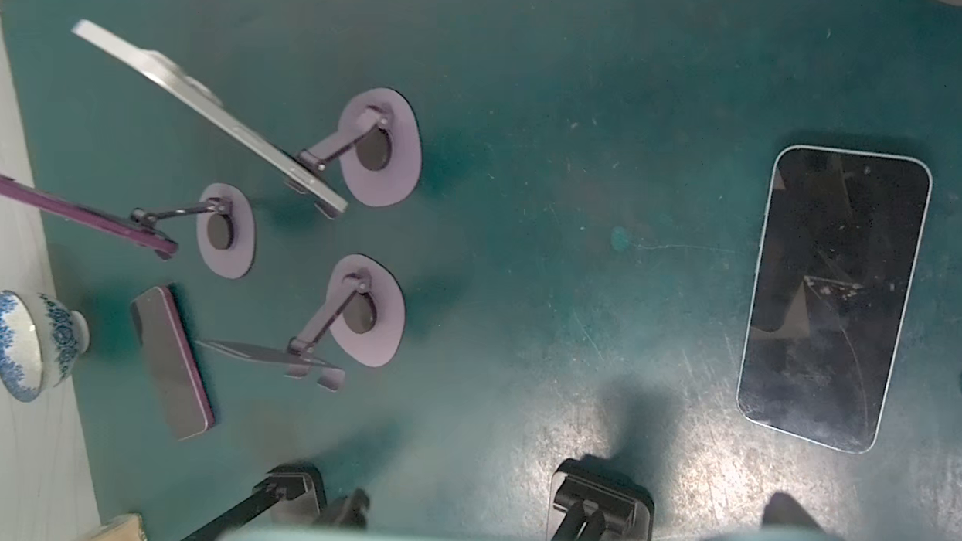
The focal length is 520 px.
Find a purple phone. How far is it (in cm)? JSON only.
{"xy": [152, 310], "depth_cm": 56.2}
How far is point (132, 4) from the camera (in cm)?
54.4
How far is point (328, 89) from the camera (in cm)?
43.3
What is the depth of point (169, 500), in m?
0.591
